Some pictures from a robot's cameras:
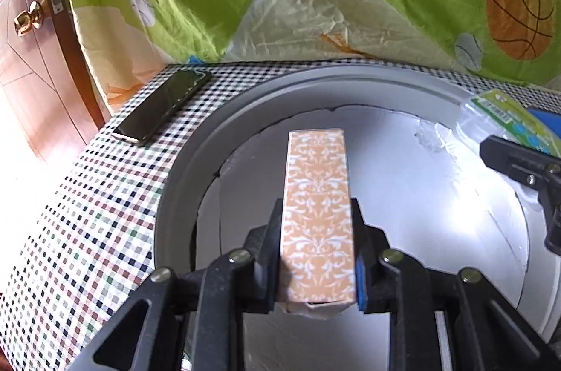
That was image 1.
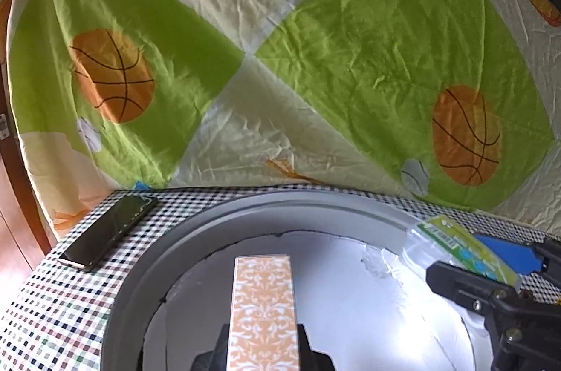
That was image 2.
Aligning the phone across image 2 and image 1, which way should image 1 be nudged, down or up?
down
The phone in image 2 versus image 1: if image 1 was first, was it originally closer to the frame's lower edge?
no
